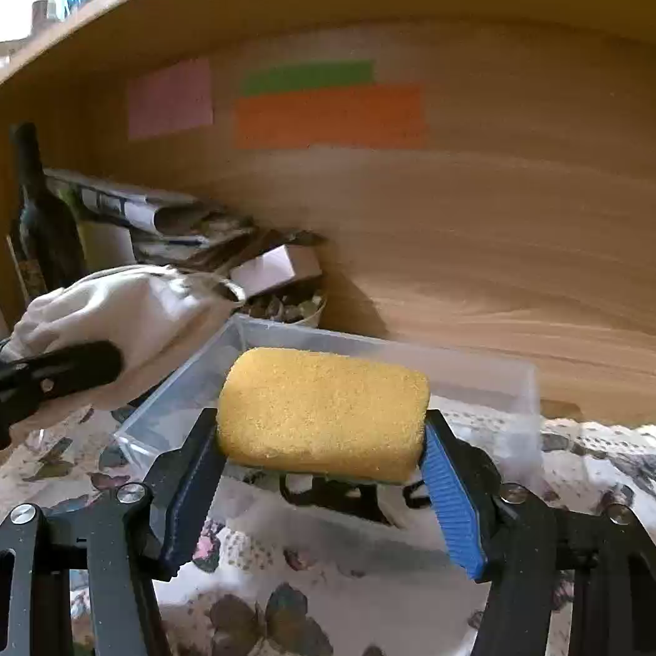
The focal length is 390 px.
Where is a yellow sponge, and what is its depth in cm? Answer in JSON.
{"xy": [292, 410], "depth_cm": 10.5}
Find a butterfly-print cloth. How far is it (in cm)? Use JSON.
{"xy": [275, 633], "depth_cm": 17.1}
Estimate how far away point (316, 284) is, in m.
0.42
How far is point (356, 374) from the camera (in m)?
0.11
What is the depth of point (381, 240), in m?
0.39
